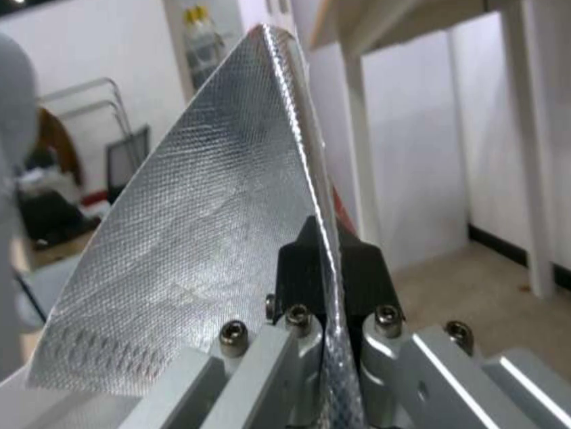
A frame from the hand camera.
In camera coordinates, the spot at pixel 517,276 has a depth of 39.1 inches.
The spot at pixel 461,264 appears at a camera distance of 44.7 inches.
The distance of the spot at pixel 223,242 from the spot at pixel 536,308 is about 39.8 inches.
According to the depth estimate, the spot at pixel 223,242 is 6.8 inches from the camera.
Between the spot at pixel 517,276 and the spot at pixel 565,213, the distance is 9.7 inches.
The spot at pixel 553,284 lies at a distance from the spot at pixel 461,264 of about 11.3 inches.
